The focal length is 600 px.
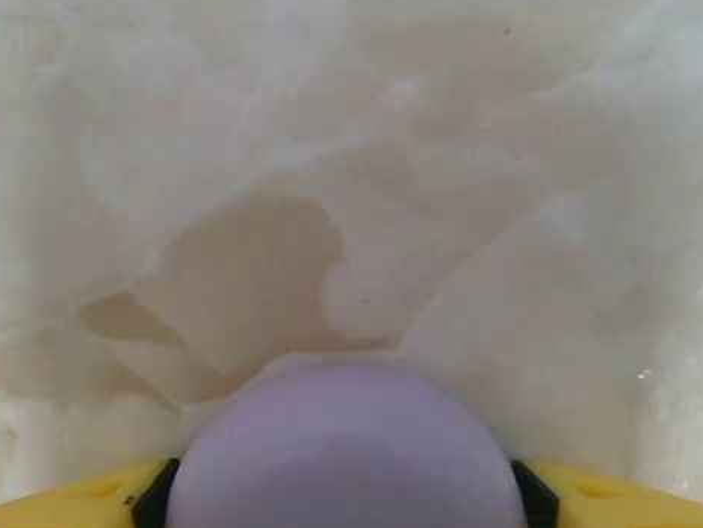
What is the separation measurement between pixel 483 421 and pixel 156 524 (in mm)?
50

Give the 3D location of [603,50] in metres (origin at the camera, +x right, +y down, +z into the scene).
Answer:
(0.032, -0.027, 0.075)

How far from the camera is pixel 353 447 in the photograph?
7.4cm

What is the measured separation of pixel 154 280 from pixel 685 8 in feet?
0.258

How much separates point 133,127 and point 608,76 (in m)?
0.063

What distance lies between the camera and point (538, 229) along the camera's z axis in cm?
8.2

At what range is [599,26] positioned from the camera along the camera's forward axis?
7.5cm

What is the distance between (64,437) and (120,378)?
0.047 ft

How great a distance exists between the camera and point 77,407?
3.57 inches

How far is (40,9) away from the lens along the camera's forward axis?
0.076 meters

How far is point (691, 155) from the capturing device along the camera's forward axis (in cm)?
7.9

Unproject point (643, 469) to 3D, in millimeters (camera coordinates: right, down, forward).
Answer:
(45, 32, 92)

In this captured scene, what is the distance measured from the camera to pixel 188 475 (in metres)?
0.078

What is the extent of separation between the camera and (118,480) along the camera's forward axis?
81 millimetres

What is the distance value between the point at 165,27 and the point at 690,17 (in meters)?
0.066

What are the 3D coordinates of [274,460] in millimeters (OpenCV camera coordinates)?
(-10, 25, 74)

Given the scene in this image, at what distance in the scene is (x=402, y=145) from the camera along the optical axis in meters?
0.079
